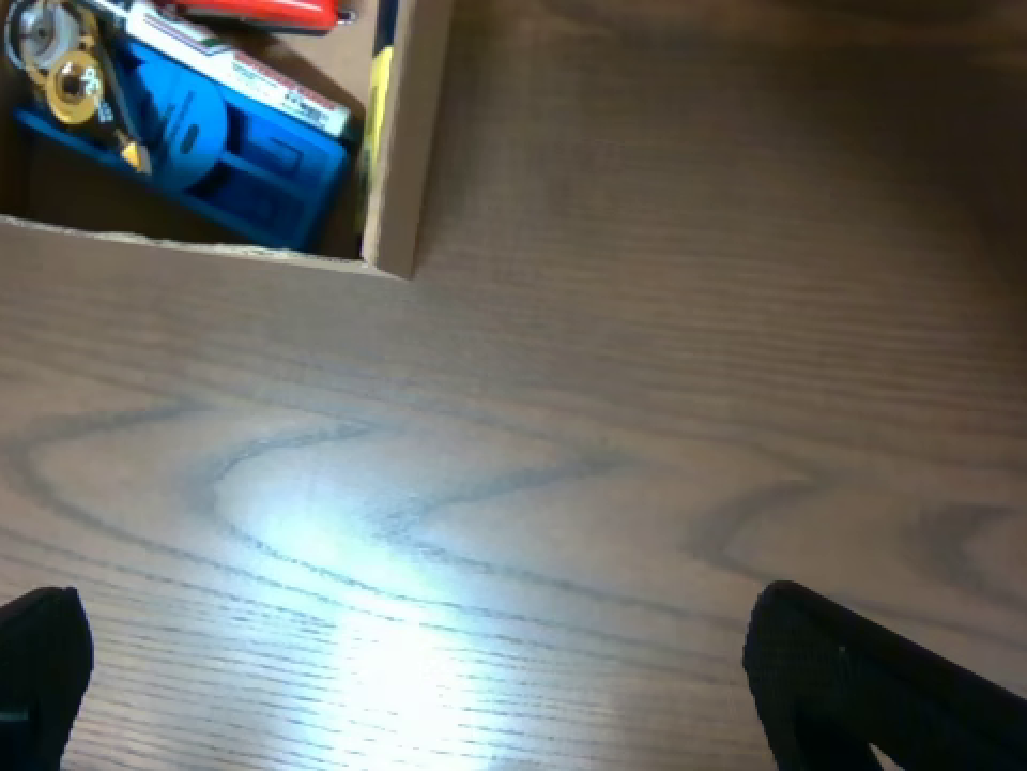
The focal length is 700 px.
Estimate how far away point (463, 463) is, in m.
0.317
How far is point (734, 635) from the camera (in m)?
0.312
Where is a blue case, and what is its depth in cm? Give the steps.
Pixel: (251, 168)
Endpoints: (158, 192), (213, 82)
Span in pixels = √((213 - 158)² + (192 - 82)²) = 123 px
True span ≈ 5.0 cm
Distance = focal length × true span / span in pixels = 700 × 5.0 / 123 = 28.5 cm
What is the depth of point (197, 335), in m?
0.324
